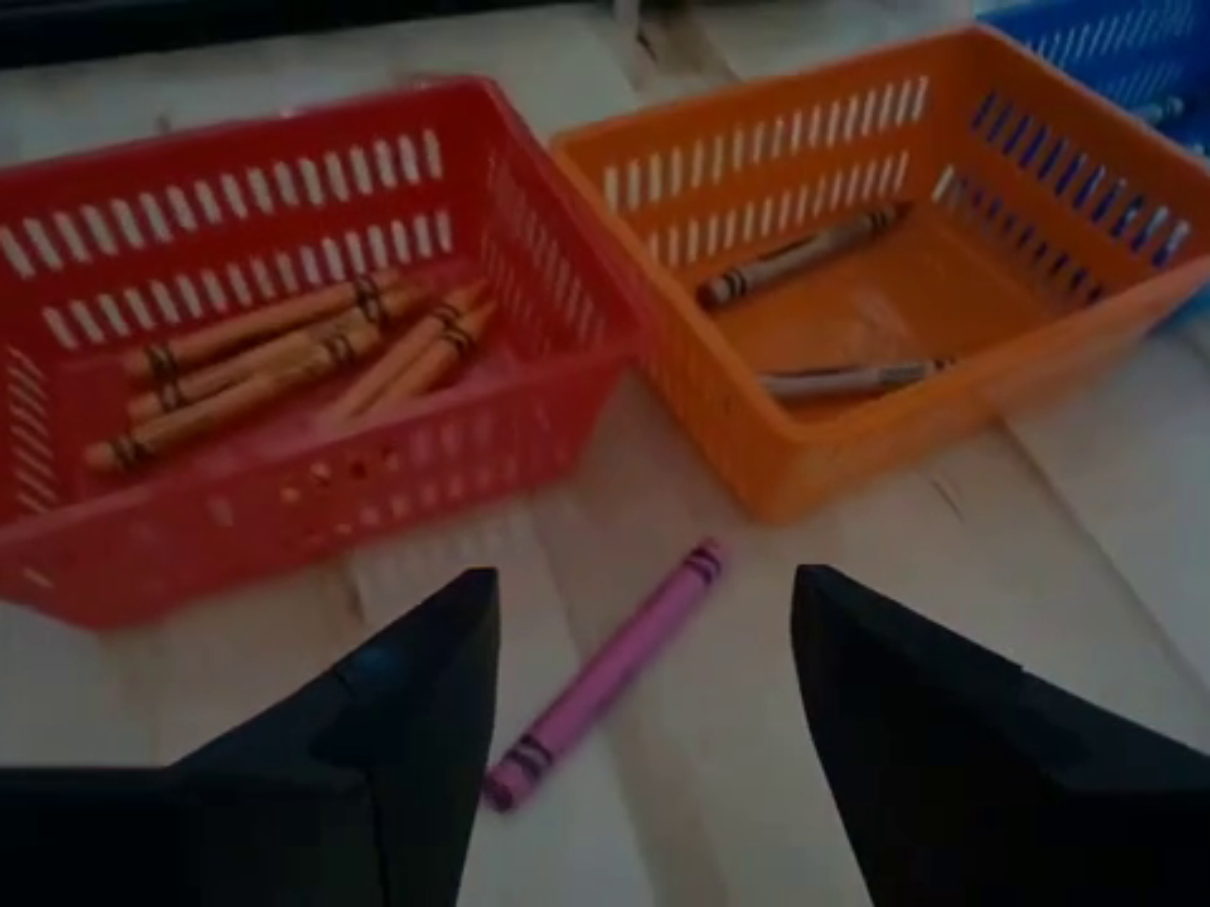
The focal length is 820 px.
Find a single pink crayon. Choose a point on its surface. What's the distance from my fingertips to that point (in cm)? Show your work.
Where the fingertips would meet: pixel (651, 595), depth ≈ 10.9 cm
Single pink crayon: pixel (601, 673), depth ≈ 18.3 cm
Forward = object depth − fingertip depth = 18.3 − 10.9 = 7.4 cm
Right of the fingertips ≈ -0.4 cm
Down from the fingertips ≈ 3.0 cm
Distance = √(forward² + right² + down²) = √(7.4² + (-0.4)² + 3.0²) = 8.0 cm
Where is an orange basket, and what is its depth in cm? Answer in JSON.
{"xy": [901, 253], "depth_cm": 27.5}
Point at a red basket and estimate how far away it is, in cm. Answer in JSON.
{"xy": [238, 379], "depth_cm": 22.4}
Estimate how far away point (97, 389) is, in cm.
22.7
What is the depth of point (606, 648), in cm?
18.8
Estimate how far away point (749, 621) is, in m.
0.196
